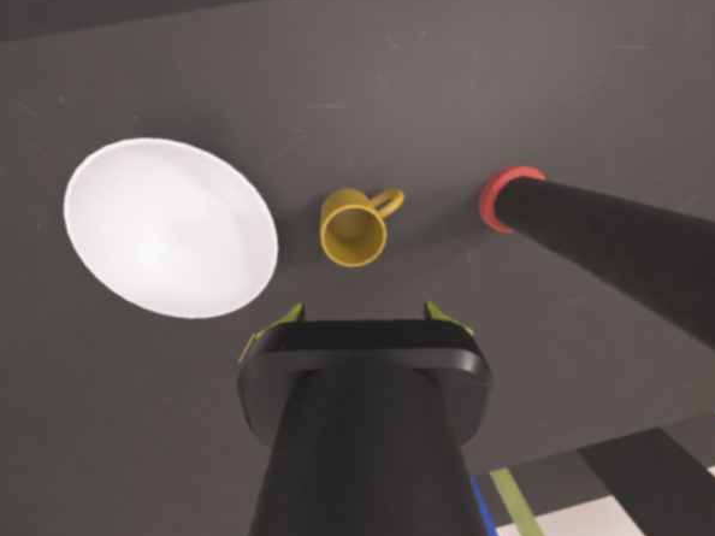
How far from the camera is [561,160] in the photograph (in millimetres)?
362

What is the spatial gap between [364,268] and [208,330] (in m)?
0.257

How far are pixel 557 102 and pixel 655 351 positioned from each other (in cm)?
62.6

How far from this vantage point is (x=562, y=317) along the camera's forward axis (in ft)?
1.644

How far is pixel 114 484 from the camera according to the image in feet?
1.840

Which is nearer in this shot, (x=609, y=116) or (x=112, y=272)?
(x=112, y=272)

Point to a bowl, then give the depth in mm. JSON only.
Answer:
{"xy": [171, 228], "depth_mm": 341}

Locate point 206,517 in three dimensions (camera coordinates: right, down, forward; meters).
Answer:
(-0.352, 0.582, 0.657)

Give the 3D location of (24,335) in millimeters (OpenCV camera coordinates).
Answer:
(-459, 92, 389)

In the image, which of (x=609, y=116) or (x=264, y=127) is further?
(x=609, y=116)

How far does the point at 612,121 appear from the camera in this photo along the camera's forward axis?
34.5 centimetres

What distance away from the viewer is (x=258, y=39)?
0.883 ft

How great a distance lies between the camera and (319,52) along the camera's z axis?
279 mm

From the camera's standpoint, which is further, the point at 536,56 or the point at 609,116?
the point at 609,116

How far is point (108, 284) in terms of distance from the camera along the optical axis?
303 millimetres

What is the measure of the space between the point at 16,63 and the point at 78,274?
0.227 metres

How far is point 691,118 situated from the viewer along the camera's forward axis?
0.355 metres

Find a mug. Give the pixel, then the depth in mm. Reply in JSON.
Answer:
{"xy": [355, 225], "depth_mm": 367}

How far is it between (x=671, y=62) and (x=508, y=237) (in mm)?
280
